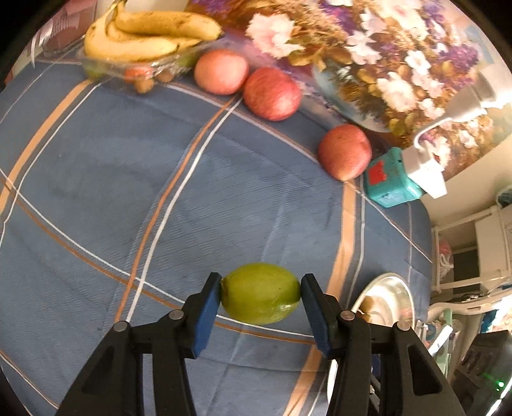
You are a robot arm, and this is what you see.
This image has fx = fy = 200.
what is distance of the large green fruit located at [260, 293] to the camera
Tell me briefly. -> Somewhere near 0.101 metres.
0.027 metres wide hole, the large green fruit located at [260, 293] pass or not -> no
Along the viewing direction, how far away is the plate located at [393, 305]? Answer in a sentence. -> That's 0.260 metres.
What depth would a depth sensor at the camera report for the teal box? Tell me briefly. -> Roughly 0.258 metres from the viewpoint.
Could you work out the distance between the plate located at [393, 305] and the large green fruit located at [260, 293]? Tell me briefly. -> Just about 0.298 metres.
